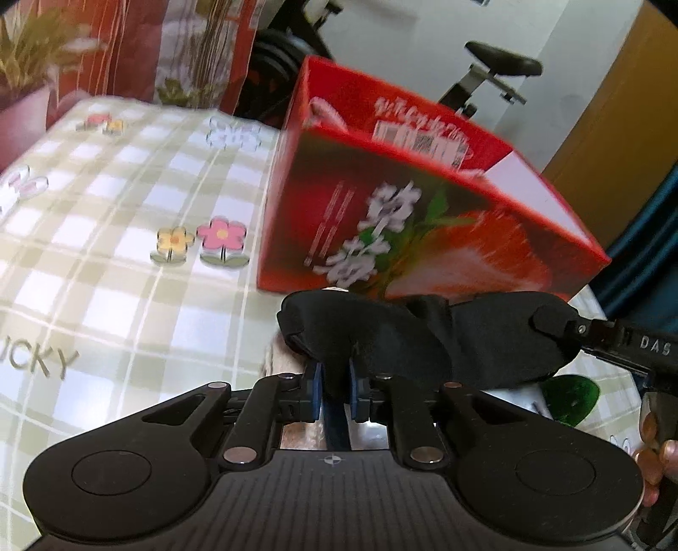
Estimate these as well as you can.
[request] Which is the more distant of point (133,206) and the exercise bike located at (500,68)? Write 'can't see it' for anything that's not in the picture.
[reply] exercise bike located at (500,68)
[request] Point (138,230) is how far from the camera, in cm?
[reply] 21.7
[request] Point (540,154) from point (388,328), distance, in cm?
[reply] 86.8
[request] Find a red strawberry box. Give the pixel, then the depth in cm. Write 'can't see it' for anything that's not in the picture.
[reply] (424,237), 19.2 cm
[request] depth from camera for the black soft eye mask located at (487,339)
(Unit: cm)
Write 'can't see it' for anything that's not in the picture.
[reply] 19.6
[request] How far from the camera would you say the green-and-white checked cloth located at (127,212) is, in cm? Write 'can't see it' for anything that's not in the picture.
[reply] 22.3
